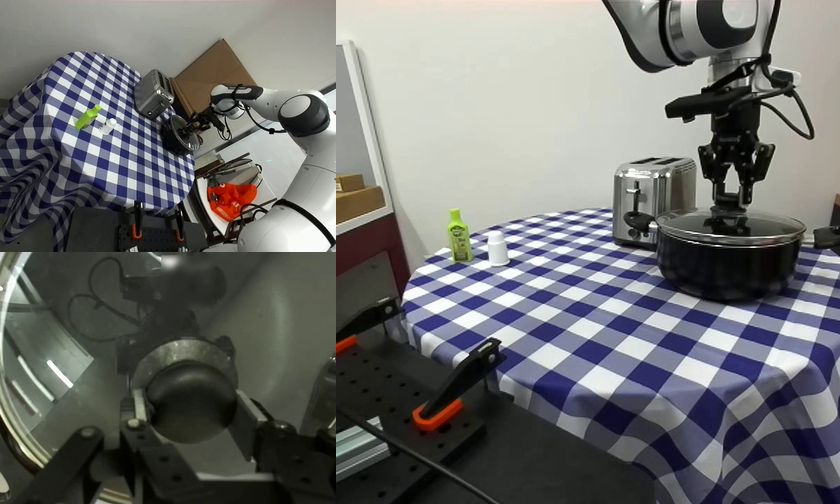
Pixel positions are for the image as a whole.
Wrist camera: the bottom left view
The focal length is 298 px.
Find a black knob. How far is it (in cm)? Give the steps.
Position in the image: (192, 399)
Edges: (153, 408), (236, 394)
Apparent size = √((236 − 153)² + (408 − 394)²) = 84 px
True size ≈ 4.3 cm
Depth = focal length × true size ÷ apparent size = 298 × 4.3 ÷ 84 = 15.3 cm
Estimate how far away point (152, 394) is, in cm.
15.5
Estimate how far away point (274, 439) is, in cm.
11.5
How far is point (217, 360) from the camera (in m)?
0.160
